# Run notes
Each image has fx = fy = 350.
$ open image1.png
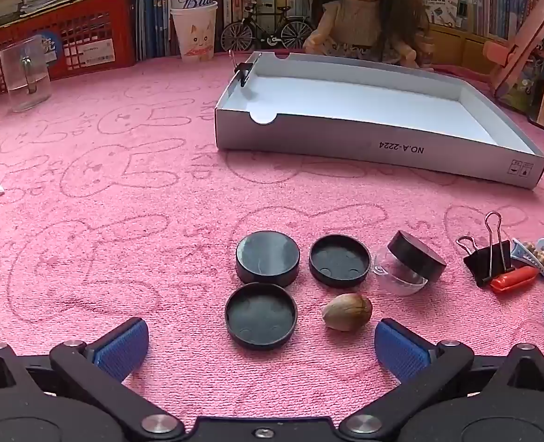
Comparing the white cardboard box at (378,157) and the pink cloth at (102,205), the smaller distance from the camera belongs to the pink cloth.
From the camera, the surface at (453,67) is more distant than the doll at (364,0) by 12.2 cm.
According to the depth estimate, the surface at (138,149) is 28.5 cm from the camera.
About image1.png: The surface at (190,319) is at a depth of 15.9 cm.
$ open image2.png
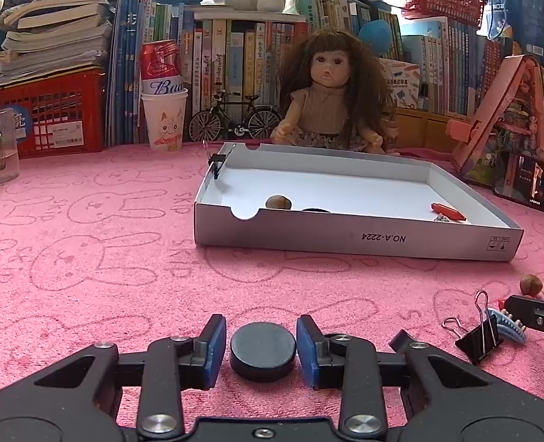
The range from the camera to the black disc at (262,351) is 16.0 cm.
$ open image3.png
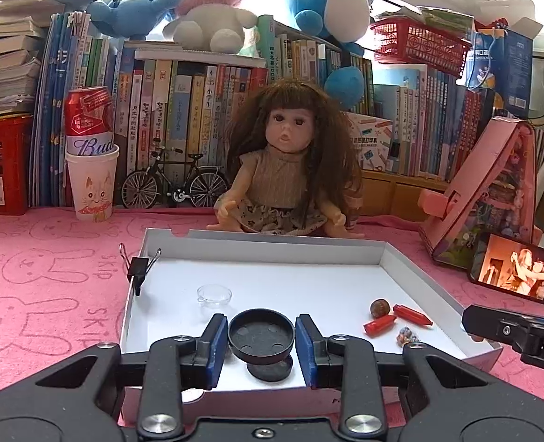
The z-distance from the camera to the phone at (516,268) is 42.5 cm.
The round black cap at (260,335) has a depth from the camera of 15.9 cm.
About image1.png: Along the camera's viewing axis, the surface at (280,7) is 54.9 cm out.
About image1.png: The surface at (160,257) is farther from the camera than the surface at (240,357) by 4.2 cm.
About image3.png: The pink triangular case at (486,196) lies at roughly 44.3 cm from the camera.
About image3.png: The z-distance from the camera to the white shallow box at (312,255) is 41.9 cm.
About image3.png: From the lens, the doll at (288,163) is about 48.1 cm away.
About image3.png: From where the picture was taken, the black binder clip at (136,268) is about 27.9 cm away.
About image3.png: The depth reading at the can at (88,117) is 38.1 cm.
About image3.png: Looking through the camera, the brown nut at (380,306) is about 32.5 cm away.
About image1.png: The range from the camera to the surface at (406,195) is 24.3 cm.
